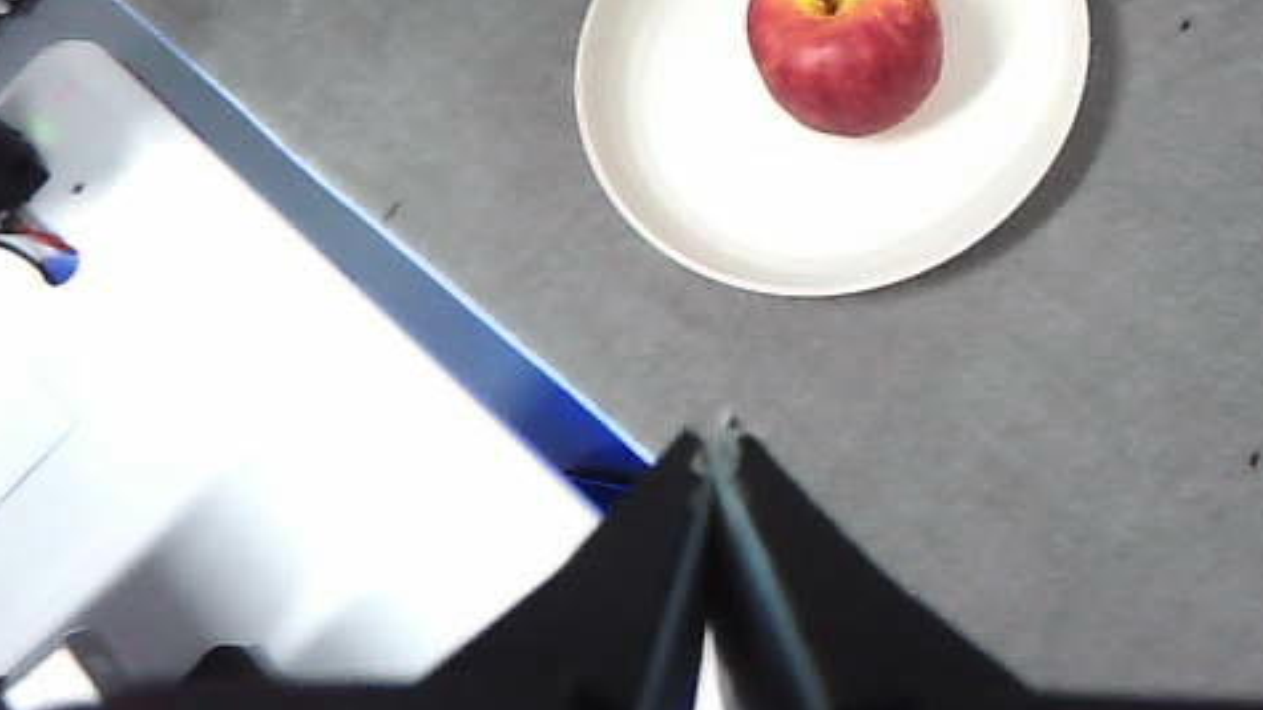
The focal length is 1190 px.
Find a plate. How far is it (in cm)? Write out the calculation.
Location: (769, 203)
Edges: (578, 62), (1086, 62)
Span in the image = 1086 − 578 = 508 px
Physical span ≈ 20.0 cm
Depth = focal length × physical span / span in the image = 1190 × 20.0 / 508 = 46.9 cm
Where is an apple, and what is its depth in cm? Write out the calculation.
Location: (846, 35)
Edges: (758, 63), (935, 4)
Span in the image = √((935 − 758)² + (63 − 4)²) = 187 px
Physical span ≈ 6.6 cm
Depth = focal length × physical span / span in the image = 1190 × 6.6 / 187 = 42.0 cm
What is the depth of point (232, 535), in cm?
47.2
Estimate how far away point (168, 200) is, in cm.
53.4
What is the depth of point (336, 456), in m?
0.475
